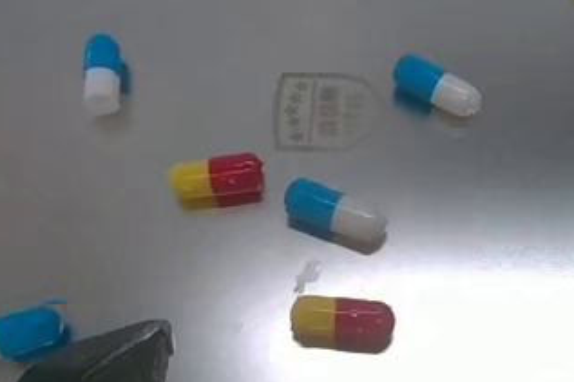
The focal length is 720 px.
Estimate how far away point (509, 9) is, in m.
0.164
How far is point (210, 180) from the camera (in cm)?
13.8
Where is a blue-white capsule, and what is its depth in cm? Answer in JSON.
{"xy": [20, 334], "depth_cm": 12.2}
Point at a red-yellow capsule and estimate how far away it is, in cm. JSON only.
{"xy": [230, 180], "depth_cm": 13.8}
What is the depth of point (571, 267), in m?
0.134
